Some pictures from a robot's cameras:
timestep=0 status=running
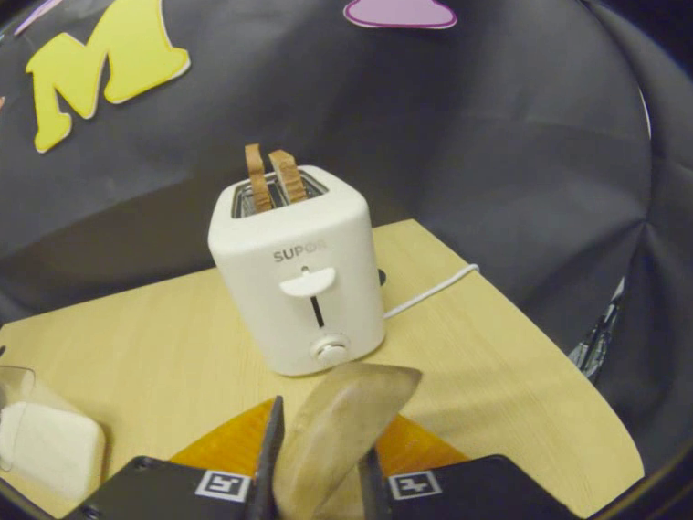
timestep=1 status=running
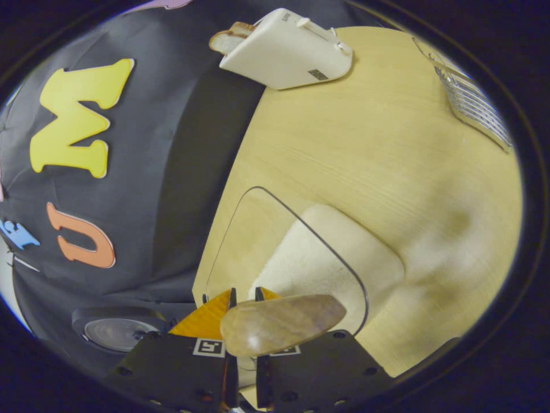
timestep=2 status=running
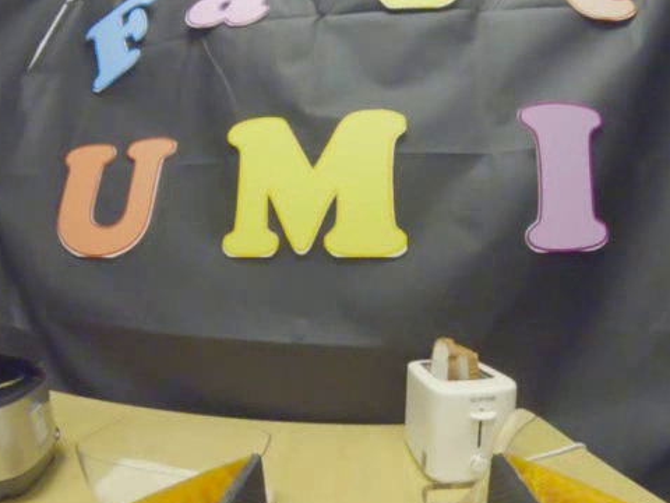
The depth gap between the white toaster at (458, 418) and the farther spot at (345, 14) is 0.358 meters.
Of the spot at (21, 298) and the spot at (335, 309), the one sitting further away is the spot at (21, 298).
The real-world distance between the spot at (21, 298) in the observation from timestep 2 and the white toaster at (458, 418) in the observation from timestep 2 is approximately 1.045 meters.
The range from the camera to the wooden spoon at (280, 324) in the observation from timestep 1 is 0.063 meters.
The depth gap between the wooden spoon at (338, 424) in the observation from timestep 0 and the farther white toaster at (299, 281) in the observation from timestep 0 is 0.132 meters.
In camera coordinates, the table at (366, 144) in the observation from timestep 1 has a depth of 0.235 meters.
